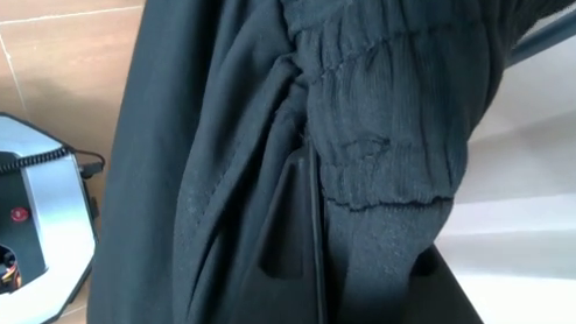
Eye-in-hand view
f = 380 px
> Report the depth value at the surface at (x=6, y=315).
74.8 cm
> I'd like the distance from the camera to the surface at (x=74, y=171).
87.7 cm
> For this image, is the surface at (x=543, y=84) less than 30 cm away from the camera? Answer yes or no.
no
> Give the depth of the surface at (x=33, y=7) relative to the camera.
115.8 cm
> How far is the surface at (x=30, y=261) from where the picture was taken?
80.7 cm
